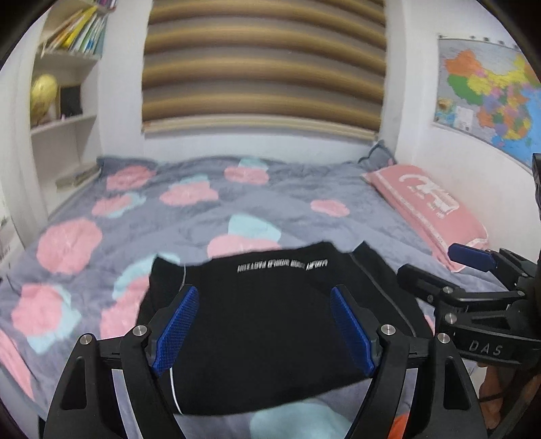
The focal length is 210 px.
sensor-to-grey quilt at (290,192) distance (mm) = 876
distance camera to the spot at pixel (431,259) (mm) = 546
distance camera to the striped blind at (264,64) (mm) = 790
the spot at pixel (126,229) z-depth (mm) = 554
